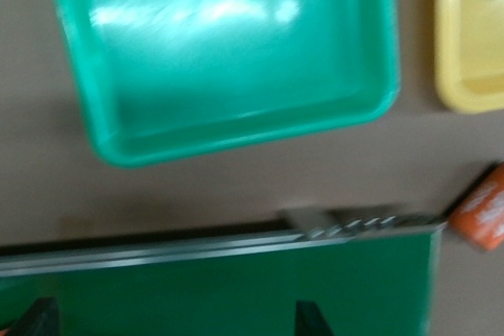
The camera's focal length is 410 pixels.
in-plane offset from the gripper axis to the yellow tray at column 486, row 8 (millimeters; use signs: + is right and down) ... 251, -171
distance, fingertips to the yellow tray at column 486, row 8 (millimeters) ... 361
